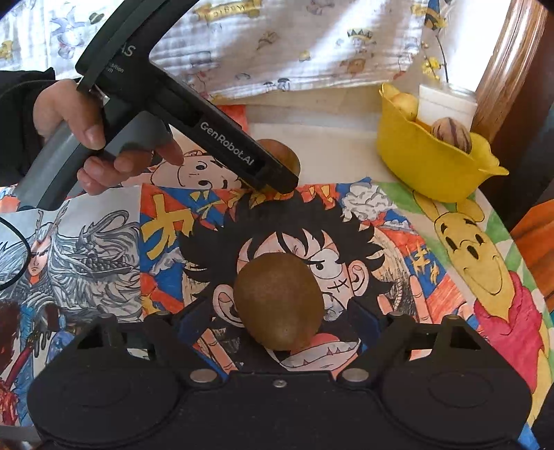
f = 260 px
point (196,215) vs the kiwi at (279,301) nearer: the kiwi at (279,301)
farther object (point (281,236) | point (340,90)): point (340,90)
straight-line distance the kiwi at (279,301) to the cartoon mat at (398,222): 17.5 centimeters
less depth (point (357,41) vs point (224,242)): point (224,242)
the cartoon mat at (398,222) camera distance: 25.3 centimeters
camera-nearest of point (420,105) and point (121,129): point (121,129)
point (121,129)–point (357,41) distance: 29.5 centimeters
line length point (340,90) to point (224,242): 29.2 centimeters
